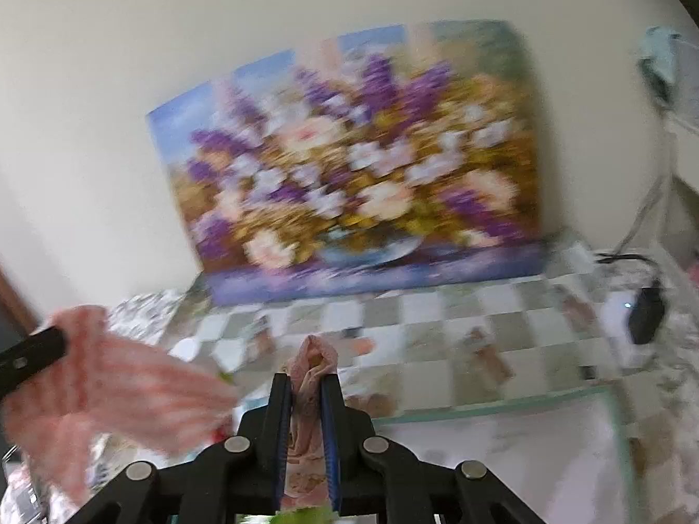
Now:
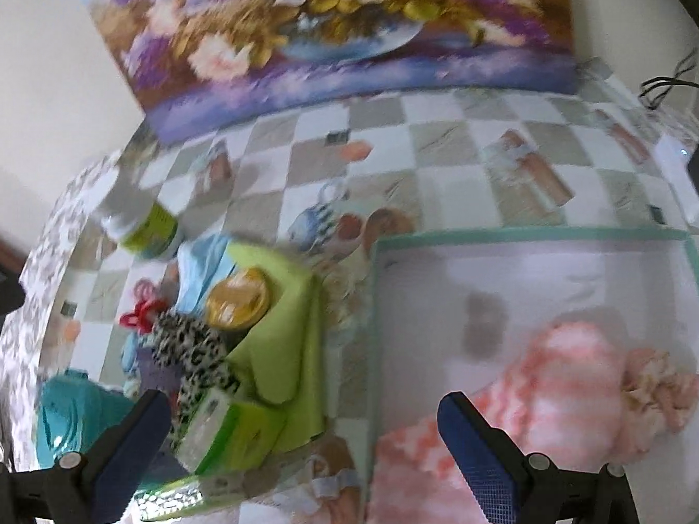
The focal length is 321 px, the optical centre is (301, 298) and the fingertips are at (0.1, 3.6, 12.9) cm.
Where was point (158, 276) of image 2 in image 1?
[216, 419]
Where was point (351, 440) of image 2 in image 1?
out of view
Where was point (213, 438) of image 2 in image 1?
[266, 523]
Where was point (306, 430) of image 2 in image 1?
out of view
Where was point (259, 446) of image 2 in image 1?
out of view
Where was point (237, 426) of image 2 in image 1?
[276, 520]
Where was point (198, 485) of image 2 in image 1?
out of view
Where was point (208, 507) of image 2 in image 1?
out of view
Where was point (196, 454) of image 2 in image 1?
out of view
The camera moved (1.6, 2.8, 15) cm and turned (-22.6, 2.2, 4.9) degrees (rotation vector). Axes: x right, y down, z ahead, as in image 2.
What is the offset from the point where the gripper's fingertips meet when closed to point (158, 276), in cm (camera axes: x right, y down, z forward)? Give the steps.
Same point in image 1: (216, 419)
Lens distortion: too large to triangulate
Depth by eye ≈ 31.0 cm
Right of the camera ≈ -14.8 cm
Down from the camera ≈ -2.2 cm
From the fingertips = (right, down, depth) − fingertips = (-14.8, -2.2, 31.0) − (0.1, 3.6, 12.9) = (-14.9, -5.8, 18.1) cm
Between the fingers? no
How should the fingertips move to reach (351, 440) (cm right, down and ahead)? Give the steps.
Same point in image 1: out of view, so can't triangulate
Depth by eye ≈ 18.8 cm
Right of the camera ≈ 3.2 cm
Down from the camera ≈ 9.0 cm
From the fingertips = (right, down, depth) − fingertips = (3.2, 9.0, 18.8) − (0.1, 3.6, 12.9) = (3.1, 5.4, 5.9) cm
Between the fingers? no
